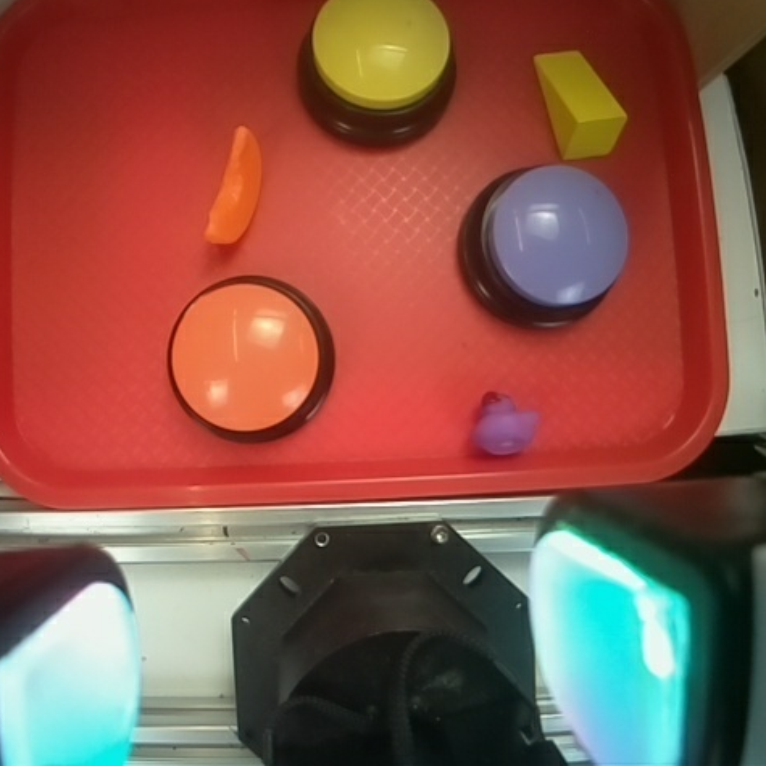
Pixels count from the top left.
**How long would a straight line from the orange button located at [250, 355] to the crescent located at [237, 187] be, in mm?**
90 mm

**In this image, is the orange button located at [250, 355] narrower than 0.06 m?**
No

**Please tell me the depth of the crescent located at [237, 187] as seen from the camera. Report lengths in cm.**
27.5 cm

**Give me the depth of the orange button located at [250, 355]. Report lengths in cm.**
26.2 cm

